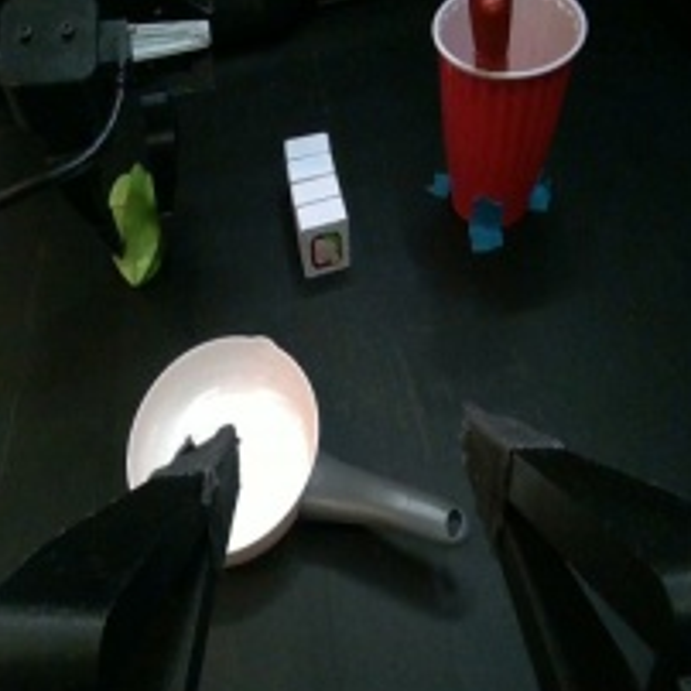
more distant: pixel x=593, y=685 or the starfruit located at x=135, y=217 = starfruit located at x=135, y=217
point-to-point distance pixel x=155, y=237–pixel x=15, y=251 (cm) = 16.8
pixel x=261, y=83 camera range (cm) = 60.4
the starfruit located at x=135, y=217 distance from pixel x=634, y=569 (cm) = 40.7
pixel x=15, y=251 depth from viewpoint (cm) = 49.8
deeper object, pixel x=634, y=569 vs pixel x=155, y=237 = pixel x=155, y=237
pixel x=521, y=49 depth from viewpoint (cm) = 42.1
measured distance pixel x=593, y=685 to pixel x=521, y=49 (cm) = 39.6
